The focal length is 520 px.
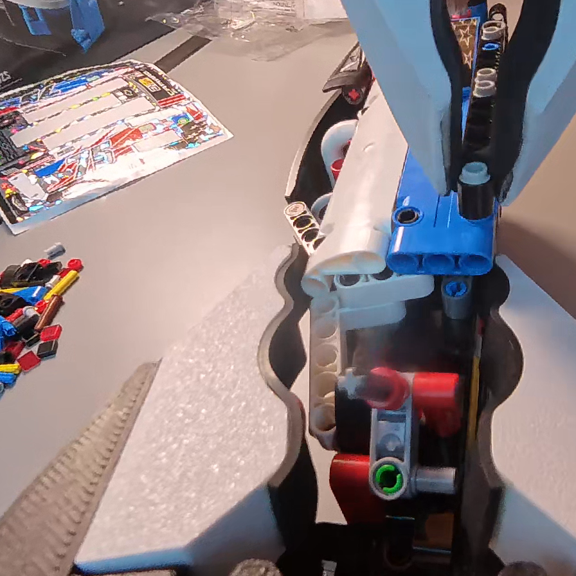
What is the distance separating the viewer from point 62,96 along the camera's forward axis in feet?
1.60

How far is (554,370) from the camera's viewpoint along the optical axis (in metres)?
0.08

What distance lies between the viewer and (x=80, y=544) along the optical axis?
0.227 feet

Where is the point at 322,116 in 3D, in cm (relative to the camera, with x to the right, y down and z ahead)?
(1.4, -5.7, 17.7)

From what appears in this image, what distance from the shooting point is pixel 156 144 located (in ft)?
1.37

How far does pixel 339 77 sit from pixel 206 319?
0.383ft

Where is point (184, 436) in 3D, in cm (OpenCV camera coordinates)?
(-1.4, 2.2, 8.2)

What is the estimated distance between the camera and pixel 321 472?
0.654 feet

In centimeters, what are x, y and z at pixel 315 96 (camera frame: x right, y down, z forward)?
(2.8, -16.0, 44.1)

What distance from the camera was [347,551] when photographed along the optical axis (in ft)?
0.34

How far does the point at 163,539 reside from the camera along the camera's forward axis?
0.07 m

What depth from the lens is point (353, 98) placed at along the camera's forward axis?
18.0 centimetres

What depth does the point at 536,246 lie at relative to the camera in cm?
25.3
